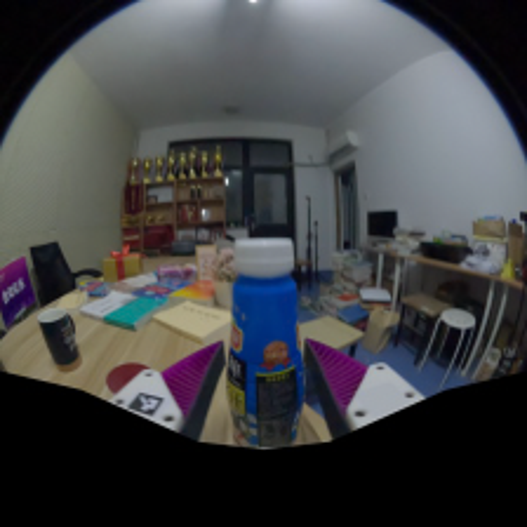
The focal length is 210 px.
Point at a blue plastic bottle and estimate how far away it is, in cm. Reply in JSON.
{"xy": [267, 365], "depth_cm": 10.2}
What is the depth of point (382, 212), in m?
2.309
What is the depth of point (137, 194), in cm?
289.8
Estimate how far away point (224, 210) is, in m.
3.182
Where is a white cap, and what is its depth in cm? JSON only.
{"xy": [255, 257], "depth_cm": 10.6}
